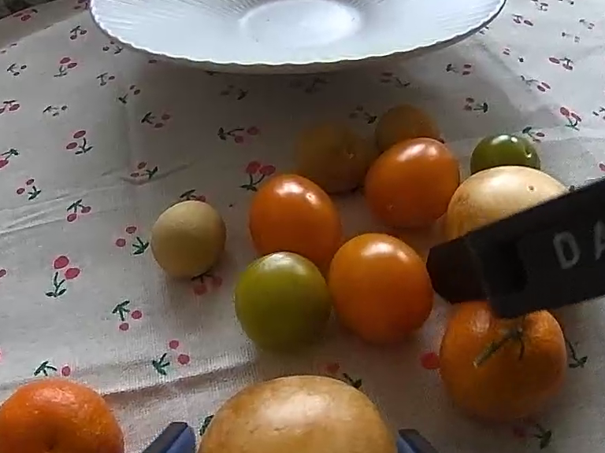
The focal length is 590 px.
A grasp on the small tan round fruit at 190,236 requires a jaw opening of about 27 mm.
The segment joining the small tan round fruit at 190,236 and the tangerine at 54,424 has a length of 80 mm.
